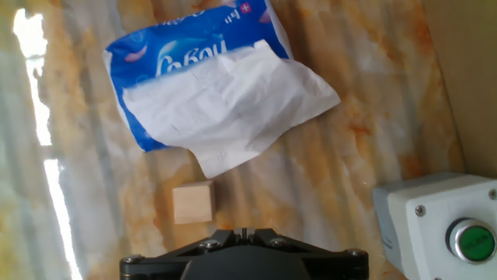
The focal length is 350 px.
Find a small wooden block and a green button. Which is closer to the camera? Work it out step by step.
Small wooden block: at (192, 194), depth: about 28.7 cm
Green button: at (477, 241), depth: about 23.3 cm
Compare the depths: 23.3 < 28.7
Answer: green button
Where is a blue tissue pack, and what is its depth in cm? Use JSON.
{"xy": [161, 50], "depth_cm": 26.9}
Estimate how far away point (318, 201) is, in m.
0.32
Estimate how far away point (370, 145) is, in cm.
31.9
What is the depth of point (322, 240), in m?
0.32
